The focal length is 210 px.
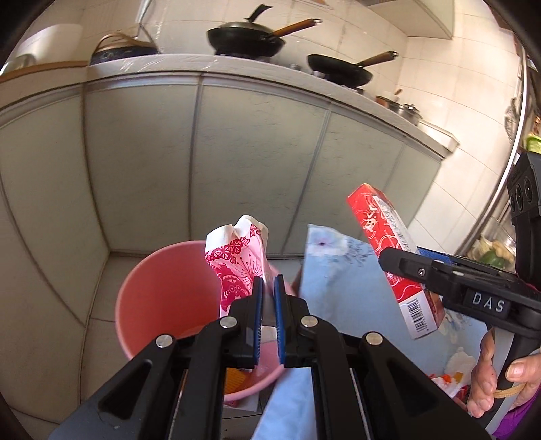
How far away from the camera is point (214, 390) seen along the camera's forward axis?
45 mm

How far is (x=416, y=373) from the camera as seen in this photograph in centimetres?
4.3

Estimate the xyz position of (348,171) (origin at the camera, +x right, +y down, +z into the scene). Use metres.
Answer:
(0.298, -0.220, 0.726)

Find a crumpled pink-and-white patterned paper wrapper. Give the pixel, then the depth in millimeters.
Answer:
[237, 264], 137 millimeters

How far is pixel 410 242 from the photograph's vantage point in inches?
5.71

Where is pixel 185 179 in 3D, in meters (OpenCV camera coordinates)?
(-0.267, -0.161, 0.612)

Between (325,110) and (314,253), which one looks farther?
(325,110)

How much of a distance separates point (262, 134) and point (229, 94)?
0.158m

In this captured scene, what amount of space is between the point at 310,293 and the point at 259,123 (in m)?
0.492

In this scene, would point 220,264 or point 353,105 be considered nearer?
point 220,264

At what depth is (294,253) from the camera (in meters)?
0.961

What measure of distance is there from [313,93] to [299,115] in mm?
84

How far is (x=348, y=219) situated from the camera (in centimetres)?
89.4

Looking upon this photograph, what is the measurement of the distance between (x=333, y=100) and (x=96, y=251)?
0.988 metres

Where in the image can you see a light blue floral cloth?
(338, 288)

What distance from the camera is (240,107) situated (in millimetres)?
512

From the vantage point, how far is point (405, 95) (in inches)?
36.79

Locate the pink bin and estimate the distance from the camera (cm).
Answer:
[152, 298], 25.9 cm

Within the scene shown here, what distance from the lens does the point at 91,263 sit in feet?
1.783

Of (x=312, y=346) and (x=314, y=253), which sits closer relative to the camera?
(x=312, y=346)
